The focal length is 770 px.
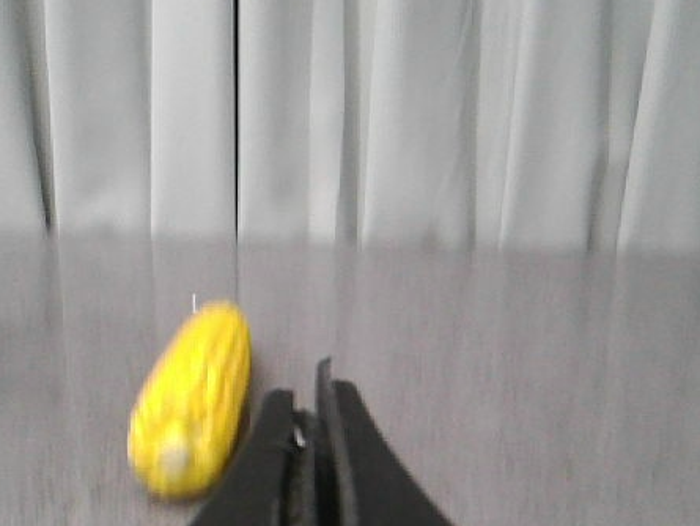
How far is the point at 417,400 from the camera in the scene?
461 mm

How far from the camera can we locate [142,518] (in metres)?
0.34

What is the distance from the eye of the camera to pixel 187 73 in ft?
2.43

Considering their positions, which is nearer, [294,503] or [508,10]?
[294,503]

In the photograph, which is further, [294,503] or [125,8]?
[125,8]

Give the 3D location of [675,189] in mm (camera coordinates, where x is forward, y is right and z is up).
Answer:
(781, 316, 72)

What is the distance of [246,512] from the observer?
8.0 centimetres

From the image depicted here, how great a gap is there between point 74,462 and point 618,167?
59.3 centimetres

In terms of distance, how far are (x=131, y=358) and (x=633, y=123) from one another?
52.8cm

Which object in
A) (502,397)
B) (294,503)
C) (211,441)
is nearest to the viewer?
(294,503)

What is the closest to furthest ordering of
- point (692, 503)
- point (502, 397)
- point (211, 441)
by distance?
point (211, 441)
point (692, 503)
point (502, 397)

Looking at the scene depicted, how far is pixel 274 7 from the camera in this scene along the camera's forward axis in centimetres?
72.5

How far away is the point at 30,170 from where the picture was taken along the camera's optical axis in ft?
2.52

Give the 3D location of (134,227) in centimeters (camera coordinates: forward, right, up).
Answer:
(79.6, -22.5, 3.7)

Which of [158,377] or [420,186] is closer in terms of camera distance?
[158,377]

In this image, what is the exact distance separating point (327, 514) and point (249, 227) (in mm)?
711

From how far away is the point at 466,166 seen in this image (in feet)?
2.54

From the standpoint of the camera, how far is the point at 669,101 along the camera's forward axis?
75.2 cm

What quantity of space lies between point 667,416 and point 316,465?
0.41 meters

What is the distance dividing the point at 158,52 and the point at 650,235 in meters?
0.52

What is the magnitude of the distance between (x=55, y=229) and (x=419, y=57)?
1.341ft

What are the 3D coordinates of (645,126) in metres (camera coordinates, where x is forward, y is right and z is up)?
(0.760, 0.281, 0.130)

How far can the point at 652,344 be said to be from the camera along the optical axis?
561 millimetres
